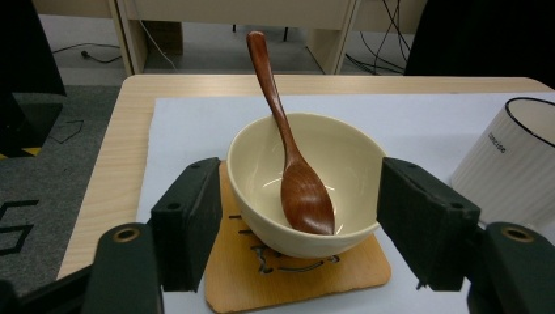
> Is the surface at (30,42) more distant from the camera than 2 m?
nope
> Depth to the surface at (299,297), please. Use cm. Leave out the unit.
19.6
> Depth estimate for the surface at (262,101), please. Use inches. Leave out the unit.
14.8
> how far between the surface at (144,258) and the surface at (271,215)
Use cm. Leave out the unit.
17.7
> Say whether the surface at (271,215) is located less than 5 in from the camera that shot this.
nope
